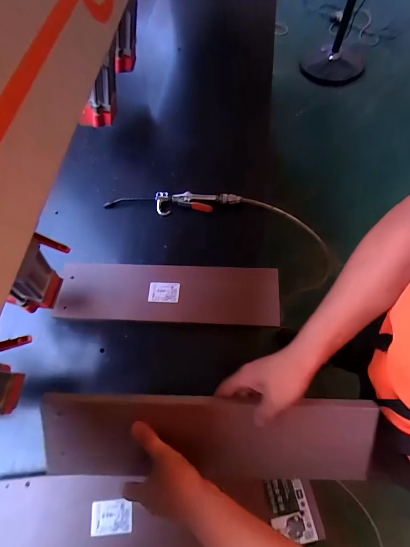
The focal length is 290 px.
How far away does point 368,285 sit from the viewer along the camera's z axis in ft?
1.124

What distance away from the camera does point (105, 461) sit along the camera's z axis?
0.407 meters

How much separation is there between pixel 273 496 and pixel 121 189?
68.4 centimetres

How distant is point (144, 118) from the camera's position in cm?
83.1

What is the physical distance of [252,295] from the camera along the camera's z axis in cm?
58.3

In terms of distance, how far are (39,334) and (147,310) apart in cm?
26.4

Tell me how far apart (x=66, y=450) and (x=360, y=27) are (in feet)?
9.695

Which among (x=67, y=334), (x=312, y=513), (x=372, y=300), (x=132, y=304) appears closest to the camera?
(x=372, y=300)

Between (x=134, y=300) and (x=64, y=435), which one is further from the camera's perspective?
(x=134, y=300)

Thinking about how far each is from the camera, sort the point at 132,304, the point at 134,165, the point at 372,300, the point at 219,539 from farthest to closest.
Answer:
the point at 134,165 → the point at 132,304 → the point at 372,300 → the point at 219,539

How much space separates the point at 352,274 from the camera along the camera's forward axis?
36.0 centimetres

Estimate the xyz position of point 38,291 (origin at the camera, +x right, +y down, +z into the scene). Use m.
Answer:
(-0.267, 0.029, 0.470)

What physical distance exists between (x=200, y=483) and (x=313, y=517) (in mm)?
228

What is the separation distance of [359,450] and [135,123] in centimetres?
86.9

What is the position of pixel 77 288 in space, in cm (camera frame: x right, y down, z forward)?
(-26.4, 3.1, 60.7)

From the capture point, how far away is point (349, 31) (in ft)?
6.610

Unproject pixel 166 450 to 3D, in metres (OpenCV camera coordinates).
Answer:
(-0.048, 0.220, 0.365)

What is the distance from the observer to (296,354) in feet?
1.206

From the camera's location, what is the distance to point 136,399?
387 mm

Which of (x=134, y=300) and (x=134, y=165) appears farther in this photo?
(x=134, y=165)

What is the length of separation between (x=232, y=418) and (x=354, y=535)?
3.617 feet

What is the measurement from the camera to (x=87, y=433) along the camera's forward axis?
396 millimetres
